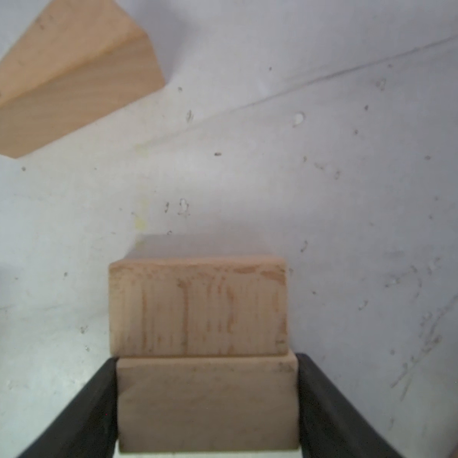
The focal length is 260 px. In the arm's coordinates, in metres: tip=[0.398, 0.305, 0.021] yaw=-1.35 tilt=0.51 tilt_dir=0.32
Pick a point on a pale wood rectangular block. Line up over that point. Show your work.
Pale wood rectangular block: pixel (208, 403)
Where the gripper would land: (206, 371)
Offset right in the picture ≈ 0.001 m
Offset up in the picture ≈ -0.002 m
Picture right, in the arm's axes = (cos(yaw), sin(yaw)) = (cos(-1.35), sin(-1.35)) = (0.219, -0.976)
Picture up, in the arm's axes = (-sin(yaw), cos(yaw)) = (0.976, 0.219)
Move = offset right × picture right + offset up × picture up = 0.001 × (0.219, -0.976) + (-0.002) × (0.976, 0.219) = (-0.002, -0.001) m
Goal = tip + move = (0.398, 0.305) + (-0.002, -0.001) = (0.396, 0.304) m
Distance to move = √((-0.002)² + (-0.001)²) = 0.002 m
Lined up already (within 0.02 m)? 0.002 < 0.02, so yes
